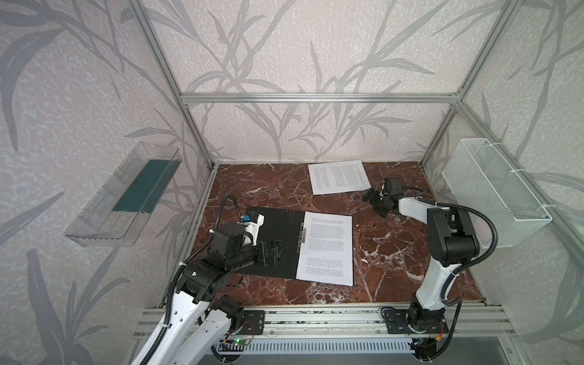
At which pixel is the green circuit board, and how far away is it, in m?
(238, 344), 0.715 m
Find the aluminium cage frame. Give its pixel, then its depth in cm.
(250, 312), 77.0 cm
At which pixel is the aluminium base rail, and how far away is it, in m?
(361, 321), 0.768 m
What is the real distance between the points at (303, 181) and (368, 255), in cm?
47.8
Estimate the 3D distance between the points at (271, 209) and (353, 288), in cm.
49.2
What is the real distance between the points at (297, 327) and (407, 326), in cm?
36.6
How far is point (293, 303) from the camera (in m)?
0.799
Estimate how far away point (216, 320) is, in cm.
61.5
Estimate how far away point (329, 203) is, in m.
1.077
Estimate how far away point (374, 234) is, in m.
0.970
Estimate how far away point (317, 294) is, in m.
0.815
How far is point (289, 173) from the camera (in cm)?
119.8
